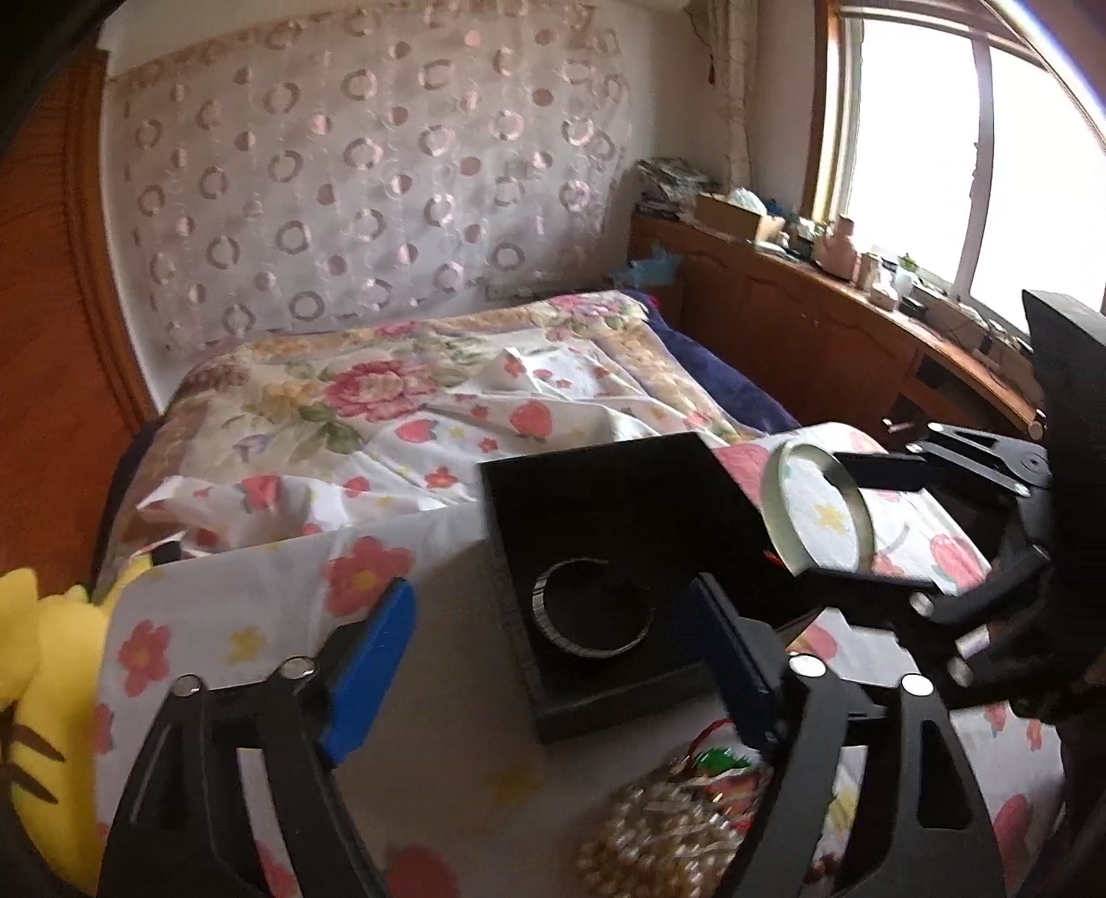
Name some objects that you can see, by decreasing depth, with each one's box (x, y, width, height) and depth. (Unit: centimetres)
wooden door: [680, 251, 68, 114]; 155.5 cm
cardboard box: [695, 193, 90, 49]; 143.9 cm
wooden door: [727, 276, 91, 147]; 133.7 cm
wooden cabinet: [630, 217, 404, 227]; 122.2 cm
pink bottle: [816, 217, 44, 65]; 116.9 cm
wooden door: [806, 296, 109, 144]; 104.5 cm
floral bedspread: [101, 292, 658, 292]; 71.7 cm
black open box: [480, 433, 330, 310]; 25.0 cm
silver bracelet: [532, 557, 122, 103]; 18.9 cm

